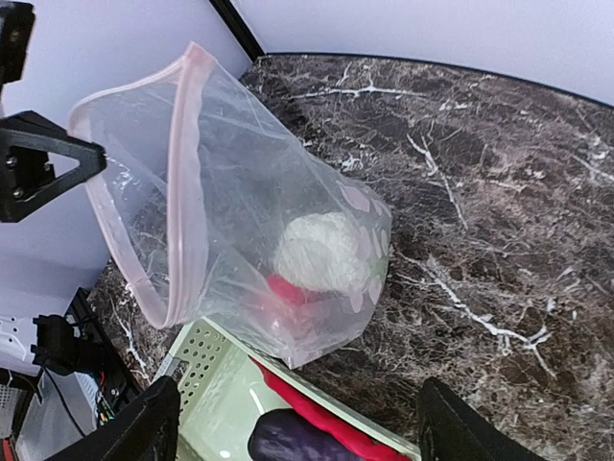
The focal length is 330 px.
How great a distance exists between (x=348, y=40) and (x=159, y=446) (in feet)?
2.262

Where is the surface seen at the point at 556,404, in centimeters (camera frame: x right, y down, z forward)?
(25.6, 17.1, 22.3)

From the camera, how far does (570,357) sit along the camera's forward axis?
236mm

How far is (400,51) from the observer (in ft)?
1.749

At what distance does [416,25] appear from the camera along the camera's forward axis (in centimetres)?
46.1

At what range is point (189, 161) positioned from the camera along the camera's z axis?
0.394 feet

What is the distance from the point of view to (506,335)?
280mm

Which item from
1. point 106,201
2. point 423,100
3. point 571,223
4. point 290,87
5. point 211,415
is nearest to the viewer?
point 106,201

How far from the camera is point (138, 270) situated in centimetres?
18.6

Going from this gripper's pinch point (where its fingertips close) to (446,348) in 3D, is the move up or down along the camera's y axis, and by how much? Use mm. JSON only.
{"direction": "down", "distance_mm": 69}

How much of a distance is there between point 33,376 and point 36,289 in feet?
0.784

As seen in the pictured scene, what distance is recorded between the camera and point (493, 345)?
282mm

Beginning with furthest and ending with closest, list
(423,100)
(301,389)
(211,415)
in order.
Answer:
(423,100) → (211,415) → (301,389)

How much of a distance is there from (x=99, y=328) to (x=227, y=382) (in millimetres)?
334

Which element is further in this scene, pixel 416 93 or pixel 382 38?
pixel 382 38

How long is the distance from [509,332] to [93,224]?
0.753 meters

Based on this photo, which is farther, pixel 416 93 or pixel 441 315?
pixel 416 93

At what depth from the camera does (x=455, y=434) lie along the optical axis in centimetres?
6.7

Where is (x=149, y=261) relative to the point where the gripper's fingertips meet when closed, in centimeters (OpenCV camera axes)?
(-9.3, -3.3, 9.7)

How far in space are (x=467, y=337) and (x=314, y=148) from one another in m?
0.351

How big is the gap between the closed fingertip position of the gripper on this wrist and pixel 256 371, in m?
0.310

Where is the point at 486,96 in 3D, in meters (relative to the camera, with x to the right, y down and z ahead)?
(0.285, -0.203, 0.412)

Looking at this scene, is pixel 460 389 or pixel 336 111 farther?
pixel 336 111

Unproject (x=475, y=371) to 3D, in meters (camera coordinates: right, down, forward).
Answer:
(0.179, 0.141, 0.279)

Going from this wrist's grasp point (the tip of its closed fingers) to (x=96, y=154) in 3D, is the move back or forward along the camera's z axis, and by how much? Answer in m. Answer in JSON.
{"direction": "forward", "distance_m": 0.075}

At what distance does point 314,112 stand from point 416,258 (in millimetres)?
319

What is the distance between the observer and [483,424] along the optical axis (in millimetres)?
61
